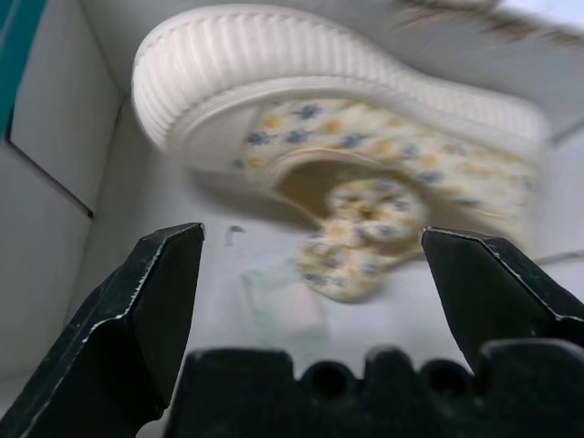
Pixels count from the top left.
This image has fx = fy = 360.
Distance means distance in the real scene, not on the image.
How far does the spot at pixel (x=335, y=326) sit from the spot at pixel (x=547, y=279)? 11.8 cm
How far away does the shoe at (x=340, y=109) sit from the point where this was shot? 13.3 cm
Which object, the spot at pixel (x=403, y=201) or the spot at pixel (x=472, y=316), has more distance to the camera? the spot at pixel (x=403, y=201)
